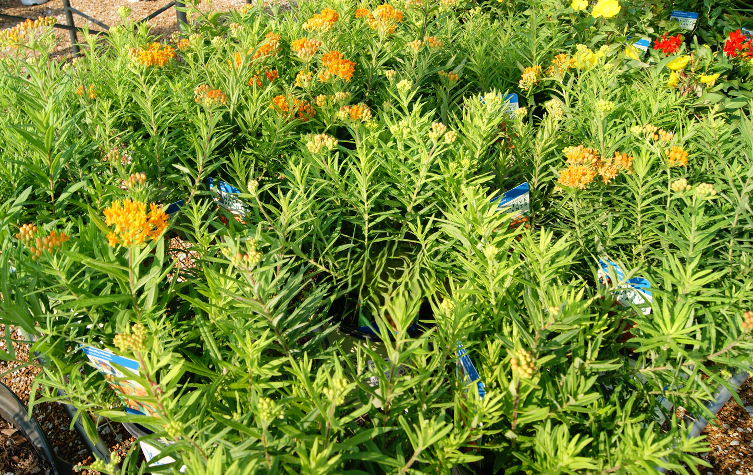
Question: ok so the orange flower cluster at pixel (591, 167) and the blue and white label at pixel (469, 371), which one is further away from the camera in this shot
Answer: the orange flower cluster

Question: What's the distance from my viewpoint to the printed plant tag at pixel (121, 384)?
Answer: about 60.0 cm

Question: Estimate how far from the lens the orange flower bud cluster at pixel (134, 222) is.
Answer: about 55.3 cm

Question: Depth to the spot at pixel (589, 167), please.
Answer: about 77.4 cm

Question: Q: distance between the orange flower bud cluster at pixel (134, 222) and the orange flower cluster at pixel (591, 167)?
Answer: about 55.4 cm

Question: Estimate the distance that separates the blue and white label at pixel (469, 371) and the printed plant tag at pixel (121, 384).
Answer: about 34.2 cm

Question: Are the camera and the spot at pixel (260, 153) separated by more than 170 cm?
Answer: no

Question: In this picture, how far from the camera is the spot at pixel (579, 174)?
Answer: about 76.4 cm

